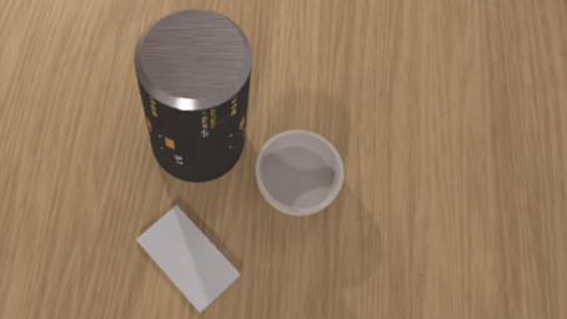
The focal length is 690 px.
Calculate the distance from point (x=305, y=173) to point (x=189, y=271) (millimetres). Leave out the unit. 104
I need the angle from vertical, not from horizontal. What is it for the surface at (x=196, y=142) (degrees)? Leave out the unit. 0
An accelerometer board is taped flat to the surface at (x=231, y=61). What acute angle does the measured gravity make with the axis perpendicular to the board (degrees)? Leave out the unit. 0
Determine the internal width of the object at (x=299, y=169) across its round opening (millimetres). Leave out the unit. 53
